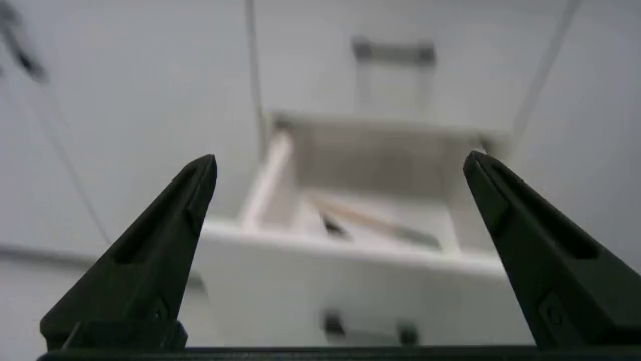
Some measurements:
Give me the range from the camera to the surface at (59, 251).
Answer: 75.6 cm
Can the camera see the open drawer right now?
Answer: Yes
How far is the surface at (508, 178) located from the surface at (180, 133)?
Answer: 52.1 cm
